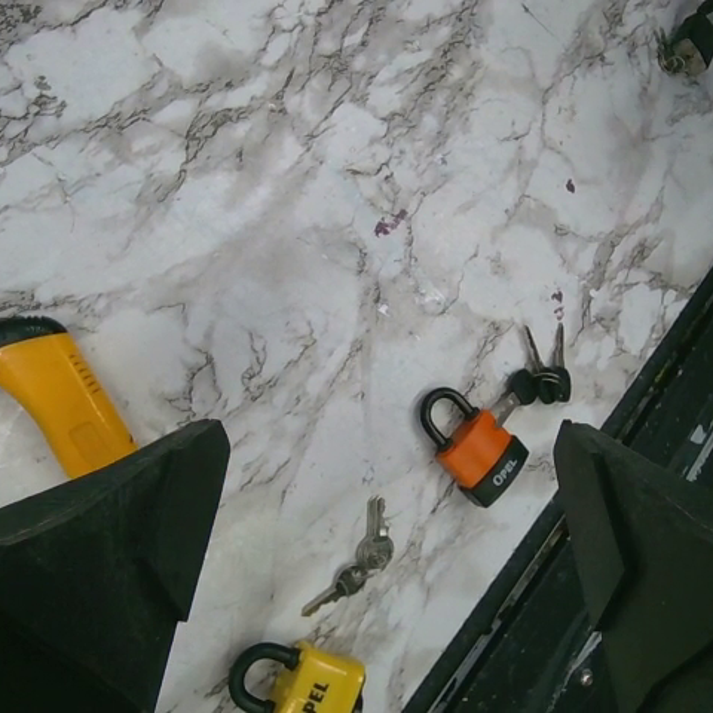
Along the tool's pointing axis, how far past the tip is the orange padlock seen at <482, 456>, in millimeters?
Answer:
approx. 96 millimeters
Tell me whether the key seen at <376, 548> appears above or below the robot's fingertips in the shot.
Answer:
below
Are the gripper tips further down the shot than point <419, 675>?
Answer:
no
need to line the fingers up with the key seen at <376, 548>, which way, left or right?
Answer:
left
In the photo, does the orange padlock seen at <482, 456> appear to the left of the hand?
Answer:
no
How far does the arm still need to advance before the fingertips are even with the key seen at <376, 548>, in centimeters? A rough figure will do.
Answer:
approx. 5 centimeters
